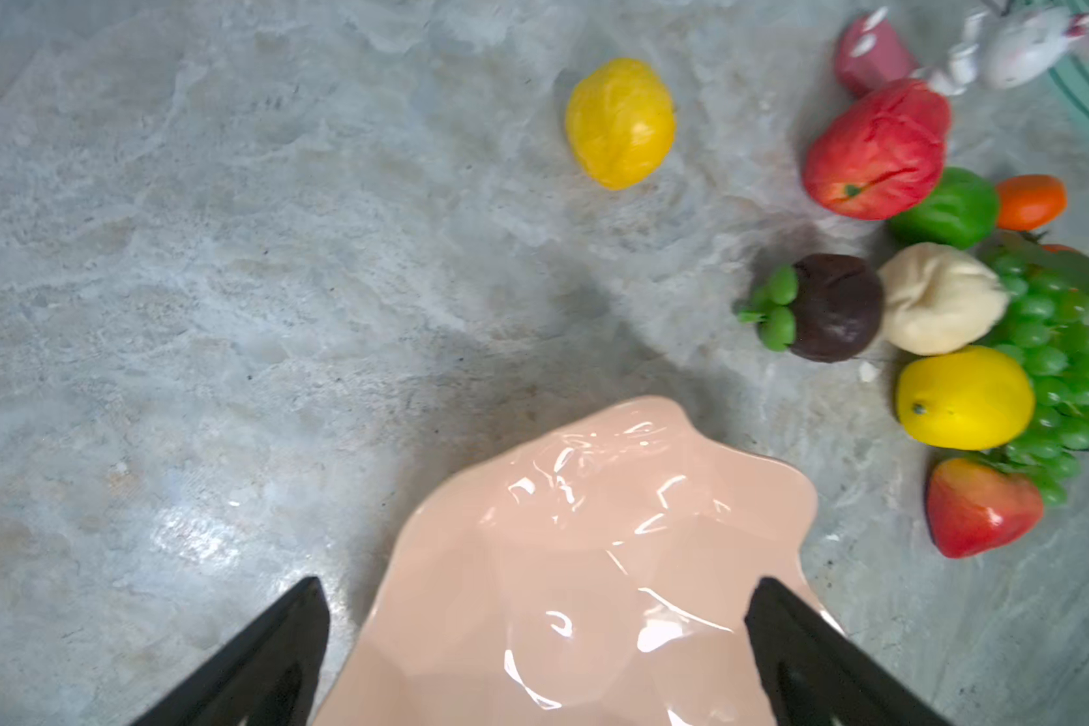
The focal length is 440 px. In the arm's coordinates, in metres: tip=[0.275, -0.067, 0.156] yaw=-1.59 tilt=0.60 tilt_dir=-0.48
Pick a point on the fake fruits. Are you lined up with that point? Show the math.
Fake fruits: at (937, 298)
Spot straight below the gripper: (452, 468)
Error right in the picture: about 0.280 m
Error up in the picture: about 0.087 m
Picture right, in the arm's axes = (cos(yaw), sin(yaw)) = (cos(-1.59), sin(-1.59)) = (-0.019, -1.000)
Picture up, in the arm's axes = (-sin(yaw), cos(yaw)) = (1.000, -0.019)
Move = error right * picture right + error up * picture up = 0.280 * (-0.019, -1.000) + 0.087 * (1.000, -0.019) = (0.082, -0.282) m
Target = tip + move = (0.275, -0.067) + (0.082, -0.282) = (0.357, -0.349) m
Distance to move = sqrt(0.082^2 + (-0.282)^2) = 0.294 m
Lined up (within 0.02 m)? 0.294 >= 0.02, so no
